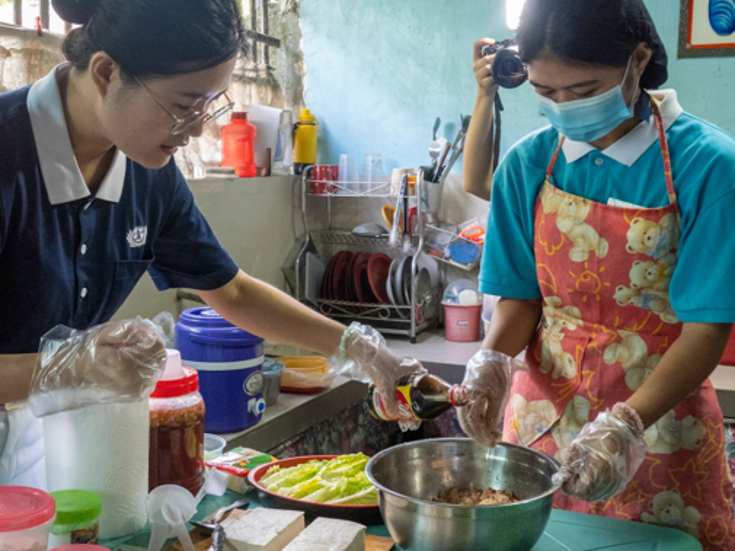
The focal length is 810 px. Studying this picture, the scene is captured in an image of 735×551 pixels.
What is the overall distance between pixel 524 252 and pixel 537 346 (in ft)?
0.71

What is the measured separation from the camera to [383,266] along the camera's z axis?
3.67m

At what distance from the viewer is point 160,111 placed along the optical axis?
1.36 m

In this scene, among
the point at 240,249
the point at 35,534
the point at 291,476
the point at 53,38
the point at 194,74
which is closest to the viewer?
the point at 35,534

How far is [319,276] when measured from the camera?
12.6 ft

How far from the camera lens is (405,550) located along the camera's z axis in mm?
1278

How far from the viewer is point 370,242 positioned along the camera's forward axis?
380 cm

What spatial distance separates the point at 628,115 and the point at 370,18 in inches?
95.4

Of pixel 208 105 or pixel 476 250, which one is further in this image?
pixel 476 250

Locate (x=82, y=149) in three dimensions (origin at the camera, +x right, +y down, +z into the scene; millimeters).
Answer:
(-521, -231, 1469)

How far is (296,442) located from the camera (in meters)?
2.74

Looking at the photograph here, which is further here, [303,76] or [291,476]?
[303,76]

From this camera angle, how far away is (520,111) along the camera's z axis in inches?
142

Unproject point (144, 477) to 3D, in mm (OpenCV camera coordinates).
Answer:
(-382, 347, 1372)

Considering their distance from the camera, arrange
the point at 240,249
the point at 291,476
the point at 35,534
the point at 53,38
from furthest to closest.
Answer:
1. the point at 240,249
2. the point at 53,38
3. the point at 291,476
4. the point at 35,534

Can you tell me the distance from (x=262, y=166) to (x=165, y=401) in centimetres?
226

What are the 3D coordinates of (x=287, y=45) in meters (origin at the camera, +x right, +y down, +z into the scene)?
(-0.39, -1.12, 3.98)

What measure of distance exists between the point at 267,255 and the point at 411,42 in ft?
3.88

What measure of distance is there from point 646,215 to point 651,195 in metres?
0.05

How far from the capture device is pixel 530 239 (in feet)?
6.03

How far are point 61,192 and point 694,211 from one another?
1178mm

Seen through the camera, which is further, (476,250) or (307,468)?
(476,250)

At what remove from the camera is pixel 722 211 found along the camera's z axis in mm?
1550
